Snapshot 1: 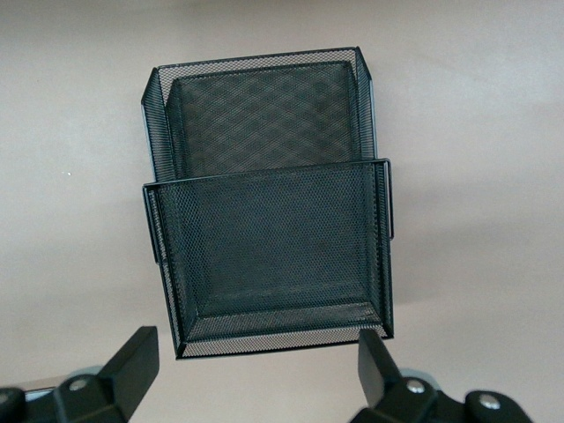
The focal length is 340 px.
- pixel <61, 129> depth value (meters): 0.480
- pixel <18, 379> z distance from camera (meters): 0.548
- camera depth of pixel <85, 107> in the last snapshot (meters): 0.475
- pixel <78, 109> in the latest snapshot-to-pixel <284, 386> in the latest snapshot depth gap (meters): 0.077
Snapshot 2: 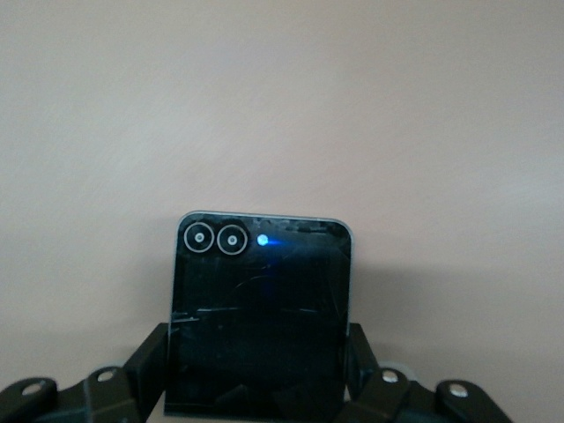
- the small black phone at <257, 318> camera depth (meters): 0.143
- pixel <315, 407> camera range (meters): 0.141
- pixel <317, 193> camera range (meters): 0.173
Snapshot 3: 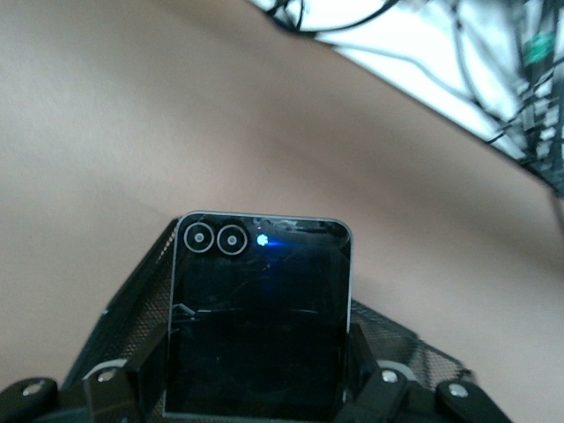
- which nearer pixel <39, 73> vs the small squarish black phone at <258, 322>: small squarish black phone at <258, 322>
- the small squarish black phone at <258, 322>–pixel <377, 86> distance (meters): 0.257
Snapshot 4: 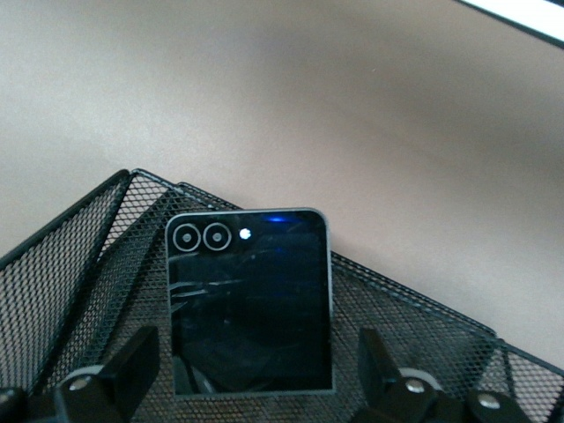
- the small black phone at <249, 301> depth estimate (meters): 0.153
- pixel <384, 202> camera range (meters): 0.233
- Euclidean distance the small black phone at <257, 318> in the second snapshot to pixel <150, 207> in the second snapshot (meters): 0.077
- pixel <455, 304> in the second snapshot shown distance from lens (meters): 0.175
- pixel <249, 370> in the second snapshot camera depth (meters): 0.141
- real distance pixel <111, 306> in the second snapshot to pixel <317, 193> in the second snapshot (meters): 0.116
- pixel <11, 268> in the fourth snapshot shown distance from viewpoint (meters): 0.112
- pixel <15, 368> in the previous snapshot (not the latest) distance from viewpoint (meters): 0.259
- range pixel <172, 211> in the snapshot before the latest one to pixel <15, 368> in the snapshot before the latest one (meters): 0.167
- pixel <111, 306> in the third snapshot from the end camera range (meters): 0.166
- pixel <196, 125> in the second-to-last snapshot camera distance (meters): 0.284
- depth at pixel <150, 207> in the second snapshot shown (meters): 0.168
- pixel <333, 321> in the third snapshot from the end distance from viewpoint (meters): 0.144
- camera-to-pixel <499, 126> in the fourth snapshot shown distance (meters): 0.233
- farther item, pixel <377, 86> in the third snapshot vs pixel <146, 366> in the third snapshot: pixel <377, 86> in the third snapshot
